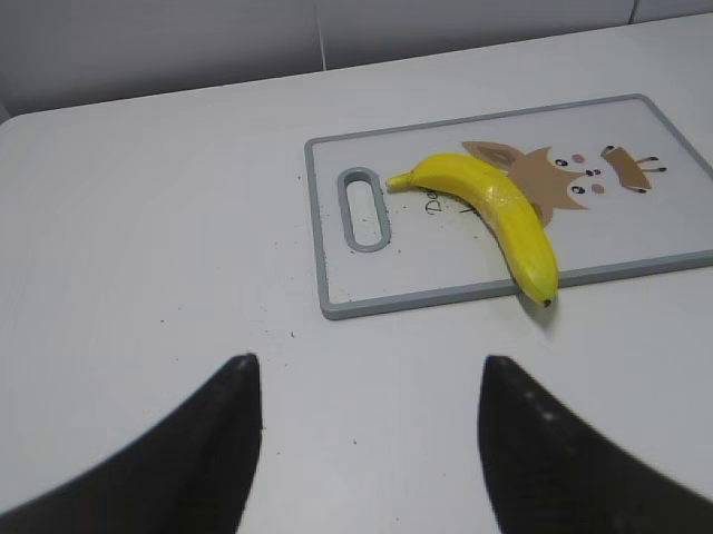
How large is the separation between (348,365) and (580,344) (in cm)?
16.9

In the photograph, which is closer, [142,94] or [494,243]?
[494,243]

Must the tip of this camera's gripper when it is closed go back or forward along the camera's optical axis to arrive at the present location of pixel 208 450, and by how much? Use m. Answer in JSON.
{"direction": "back", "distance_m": 0.037}

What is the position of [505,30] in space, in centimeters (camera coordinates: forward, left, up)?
(69.7, -18.3, 27.9)

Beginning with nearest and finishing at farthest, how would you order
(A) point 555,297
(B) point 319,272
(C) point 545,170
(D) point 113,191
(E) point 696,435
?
(E) point 696,435
(A) point 555,297
(B) point 319,272
(C) point 545,170
(D) point 113,191

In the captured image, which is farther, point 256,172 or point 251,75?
point 251,75

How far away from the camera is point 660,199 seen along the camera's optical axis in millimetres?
480

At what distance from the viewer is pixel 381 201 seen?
50.7 cm

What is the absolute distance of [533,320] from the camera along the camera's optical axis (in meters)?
0.412

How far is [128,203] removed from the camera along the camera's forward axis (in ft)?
1.772

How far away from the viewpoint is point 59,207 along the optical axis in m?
0.543

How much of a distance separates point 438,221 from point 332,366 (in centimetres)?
16.5

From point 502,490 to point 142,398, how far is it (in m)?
0.349

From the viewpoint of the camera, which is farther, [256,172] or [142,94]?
[142,94]

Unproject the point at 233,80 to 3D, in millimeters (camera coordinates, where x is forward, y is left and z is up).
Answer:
(706, 163, 219)

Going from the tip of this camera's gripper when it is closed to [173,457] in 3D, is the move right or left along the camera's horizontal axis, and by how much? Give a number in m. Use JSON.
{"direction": "left", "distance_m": 0.028}

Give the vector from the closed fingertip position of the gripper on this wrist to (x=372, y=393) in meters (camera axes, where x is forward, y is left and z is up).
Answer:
(0.262, -0.006, -0.067)

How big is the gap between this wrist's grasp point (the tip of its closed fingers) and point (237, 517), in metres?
0.035

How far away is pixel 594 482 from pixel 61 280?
19.55 inches

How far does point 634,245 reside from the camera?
1.472 ft

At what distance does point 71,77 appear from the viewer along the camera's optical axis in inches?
26.59

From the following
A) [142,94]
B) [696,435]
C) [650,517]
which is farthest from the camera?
[142,94]

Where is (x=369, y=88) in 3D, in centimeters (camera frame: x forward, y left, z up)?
(64.4, -1.0, 19.1)

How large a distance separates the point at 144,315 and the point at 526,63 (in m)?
0.506

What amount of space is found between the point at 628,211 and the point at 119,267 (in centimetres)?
44.4

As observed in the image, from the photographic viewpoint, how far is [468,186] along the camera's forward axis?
1.565 feet

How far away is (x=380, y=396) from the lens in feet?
1.248
